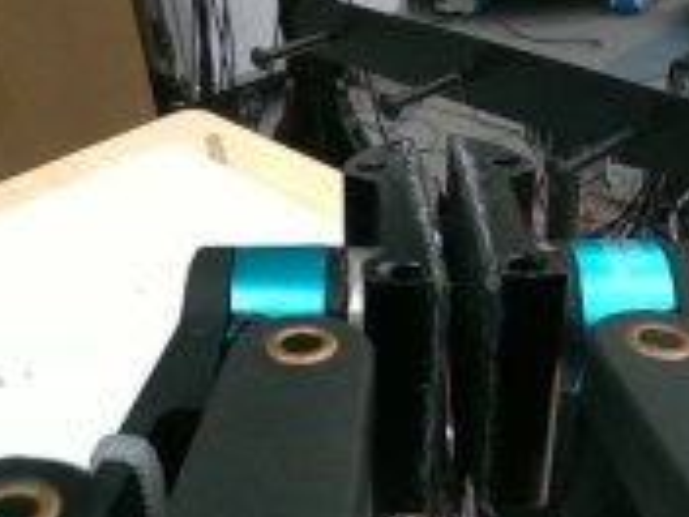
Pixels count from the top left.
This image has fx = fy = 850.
Query: Checking: how far is the surface at (393,495) from my camera right now? Report lengths in centimetres. Number only.
Result: 9.1
Query: Tell me the distance from the viewpoint to the surface at (518,268). Report lengths in centimetres. Number only.
Result: 8.7
Query: How far off is the surface at (624,135) from whoever took this picture? Report lengths in centimetres. Number only.
Result: 23.8
Query: is the surface at (428,303) further away than 3.8 cm from cam
Result: Yes
Query: Quick one: how much further out is the surface at (229,213) than the surface at (413,460)? Report lengths in centimetres. Number only.
Result: 50.6
Query: Tell me how far into the scene the surface at (381,283) sits, measured from the camera. Report lengths in centimetres. Number only.
Result: 8.6
